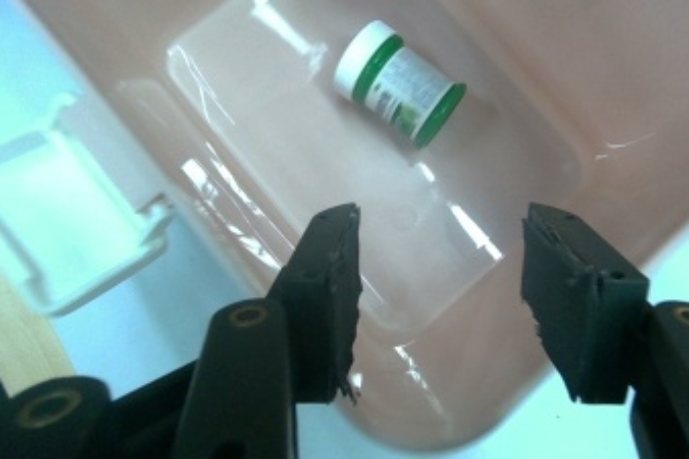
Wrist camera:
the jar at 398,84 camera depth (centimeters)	20.9
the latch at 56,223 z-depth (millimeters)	228
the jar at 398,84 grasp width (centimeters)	3.4
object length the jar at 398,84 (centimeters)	5.9
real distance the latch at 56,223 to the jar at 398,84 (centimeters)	19.1
